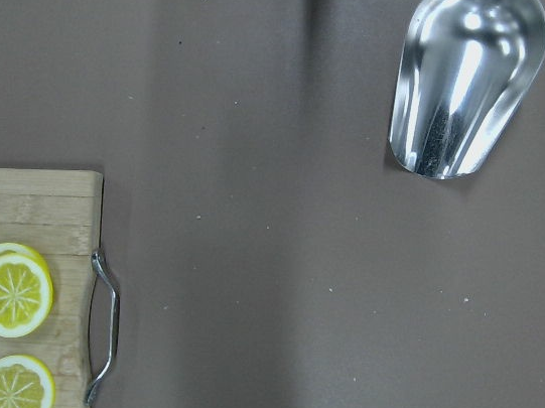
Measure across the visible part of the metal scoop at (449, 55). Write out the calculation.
Real size ≈ 9.5 cm
Edge pixels: (408, 32), (522, 96)
Size in pixels = √((522 − 408)² + (96 − 32)²) = 131 px
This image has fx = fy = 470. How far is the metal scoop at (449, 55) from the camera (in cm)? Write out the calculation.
Distance from the camera = focal length × real size / size in pixels = 470 × 9.5 / 131 = 34.1 cm
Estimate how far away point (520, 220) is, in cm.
36.0
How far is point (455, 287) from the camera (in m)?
0.36
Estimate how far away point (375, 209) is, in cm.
36.6
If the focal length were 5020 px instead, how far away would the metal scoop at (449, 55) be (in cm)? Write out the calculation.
Distance from the camera = focal length × real size / size in pixels = 5020 × 9.5 / 131 = 364.0 cm
